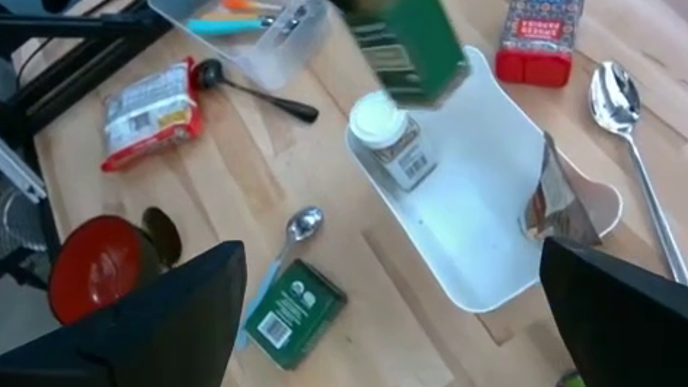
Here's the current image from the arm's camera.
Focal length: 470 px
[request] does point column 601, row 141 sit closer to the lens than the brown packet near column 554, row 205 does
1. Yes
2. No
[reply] 2
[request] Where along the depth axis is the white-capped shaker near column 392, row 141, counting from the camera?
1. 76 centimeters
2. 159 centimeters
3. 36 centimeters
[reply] 3
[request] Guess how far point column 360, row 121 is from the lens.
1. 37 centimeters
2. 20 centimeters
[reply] 1
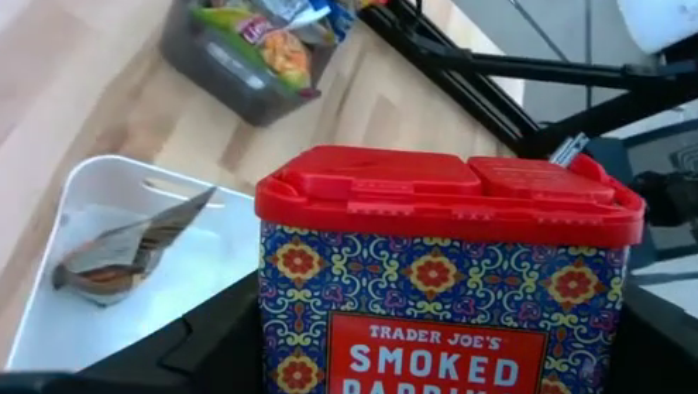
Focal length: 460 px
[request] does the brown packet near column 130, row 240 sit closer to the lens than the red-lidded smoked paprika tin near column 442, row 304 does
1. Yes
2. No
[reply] 2
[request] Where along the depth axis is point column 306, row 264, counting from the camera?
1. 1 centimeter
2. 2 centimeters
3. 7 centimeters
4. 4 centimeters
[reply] 3
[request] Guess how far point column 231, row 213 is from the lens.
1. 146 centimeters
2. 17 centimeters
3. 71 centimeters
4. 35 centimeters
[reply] 4
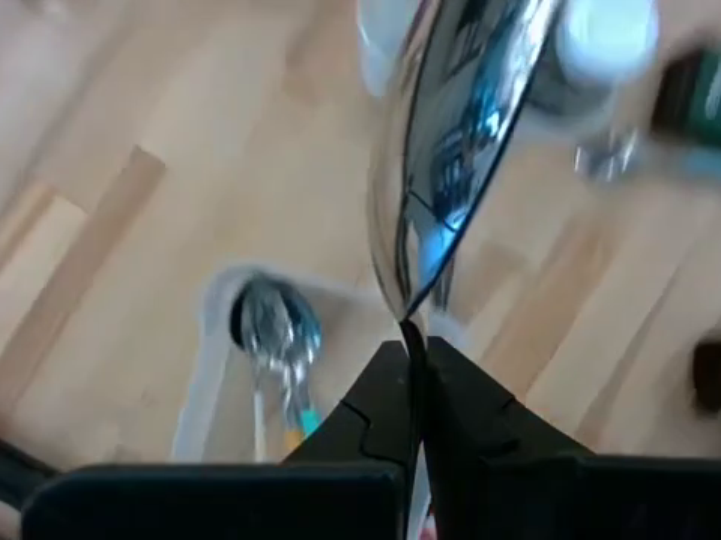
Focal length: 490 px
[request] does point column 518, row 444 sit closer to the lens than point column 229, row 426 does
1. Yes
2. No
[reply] 1
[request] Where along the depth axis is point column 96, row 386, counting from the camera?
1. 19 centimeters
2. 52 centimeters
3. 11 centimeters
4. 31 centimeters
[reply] 4
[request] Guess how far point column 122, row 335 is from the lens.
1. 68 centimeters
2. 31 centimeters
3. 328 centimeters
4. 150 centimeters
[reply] 2
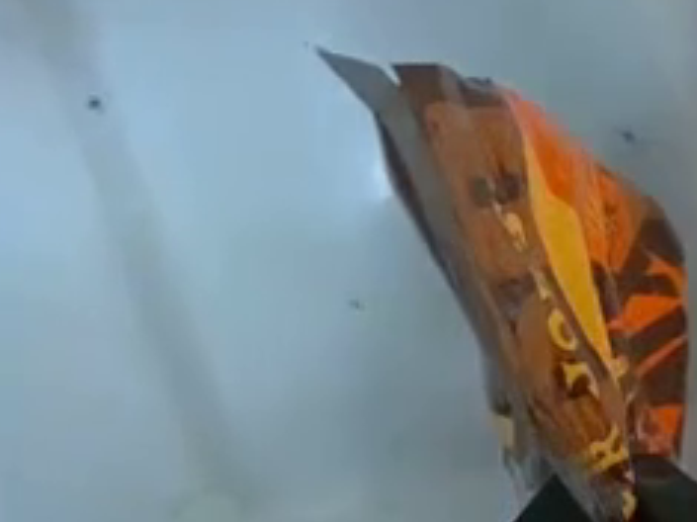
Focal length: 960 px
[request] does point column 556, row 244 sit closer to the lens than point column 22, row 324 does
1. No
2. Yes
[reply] 2
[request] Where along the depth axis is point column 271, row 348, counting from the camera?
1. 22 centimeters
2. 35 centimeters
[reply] 1
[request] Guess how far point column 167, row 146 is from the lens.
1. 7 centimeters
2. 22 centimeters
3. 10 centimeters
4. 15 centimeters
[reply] 2
